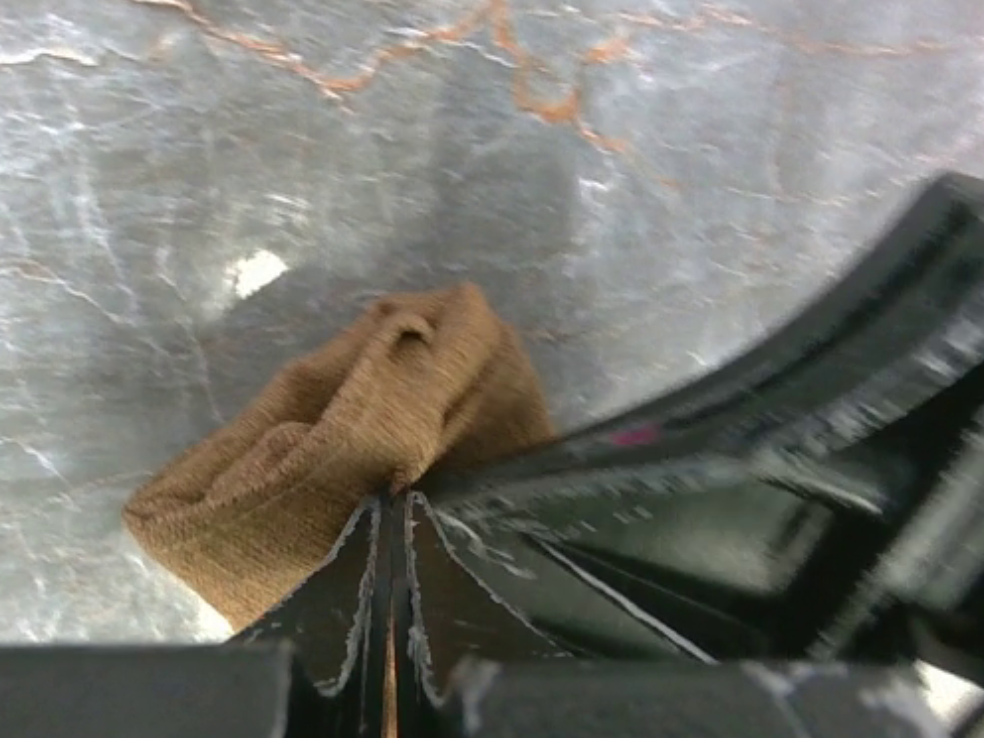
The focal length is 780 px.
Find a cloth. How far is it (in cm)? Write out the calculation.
Position in the image: (427, 383)
Edge pixels: (157, 559), (516, 337)
Size in pixels = sqrt((516 - 157)**2 + (559 - 337)**2) = 422 px
Actual size ~ 8.0 cm
Distance = focal length * actual size / size in pixels = 780 * 8.0 / 422 = 14.8 cm
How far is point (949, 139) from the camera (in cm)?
21.8
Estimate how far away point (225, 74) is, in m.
0.135
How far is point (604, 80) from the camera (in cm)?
16.7
